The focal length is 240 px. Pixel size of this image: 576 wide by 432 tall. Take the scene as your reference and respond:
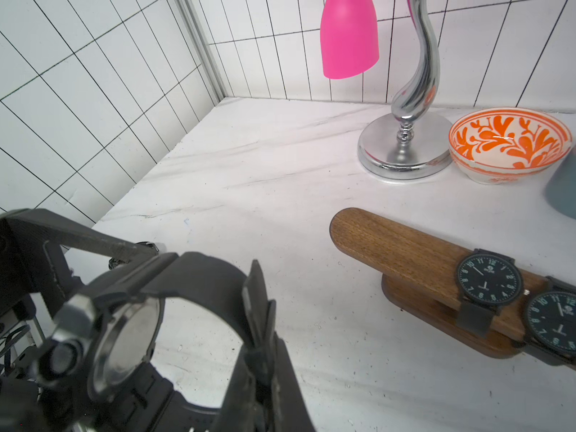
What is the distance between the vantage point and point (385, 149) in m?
0.370

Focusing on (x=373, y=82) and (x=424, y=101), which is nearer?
(x=424, y=101)

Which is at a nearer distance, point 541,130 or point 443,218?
point 443,218

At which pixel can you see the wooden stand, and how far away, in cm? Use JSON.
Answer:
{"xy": [394, 243], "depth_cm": 24.5}

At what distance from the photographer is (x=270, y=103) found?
1.803 ft

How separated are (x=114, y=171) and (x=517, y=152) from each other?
821 millimetres

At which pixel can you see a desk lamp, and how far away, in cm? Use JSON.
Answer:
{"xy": [405, 149], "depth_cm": 35.9}

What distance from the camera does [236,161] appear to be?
484 mm

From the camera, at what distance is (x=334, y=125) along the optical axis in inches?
17.26

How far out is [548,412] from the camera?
198 millimetres

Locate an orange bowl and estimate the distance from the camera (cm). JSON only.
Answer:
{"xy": [508, 142], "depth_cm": 34.5}

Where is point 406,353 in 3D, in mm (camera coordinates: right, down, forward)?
(109, 120, 239)

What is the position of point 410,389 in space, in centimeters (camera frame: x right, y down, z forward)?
(10.6, 14.2, 22.5)

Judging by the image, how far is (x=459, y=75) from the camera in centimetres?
44.6

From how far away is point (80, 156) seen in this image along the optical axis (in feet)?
1.815

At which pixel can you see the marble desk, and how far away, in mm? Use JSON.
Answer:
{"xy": [263, 169], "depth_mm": 444}

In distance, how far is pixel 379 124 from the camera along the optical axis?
1.309ft

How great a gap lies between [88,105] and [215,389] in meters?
0.667

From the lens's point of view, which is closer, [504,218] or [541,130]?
[504,218]

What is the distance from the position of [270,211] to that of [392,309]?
20.7 cm

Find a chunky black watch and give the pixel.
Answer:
(196,277)

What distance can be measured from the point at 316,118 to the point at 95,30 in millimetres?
580
